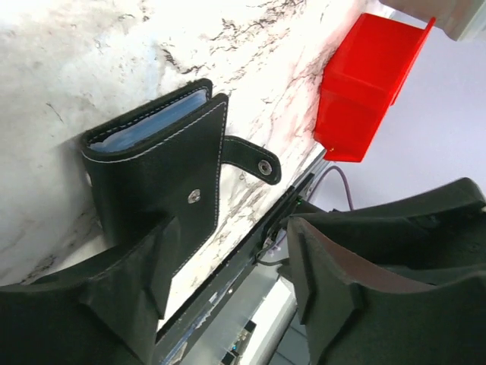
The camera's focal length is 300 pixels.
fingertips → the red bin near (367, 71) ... 0.260 m
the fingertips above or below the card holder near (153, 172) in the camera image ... below
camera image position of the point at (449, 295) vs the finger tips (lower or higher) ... lower
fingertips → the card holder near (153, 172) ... 0.049 m
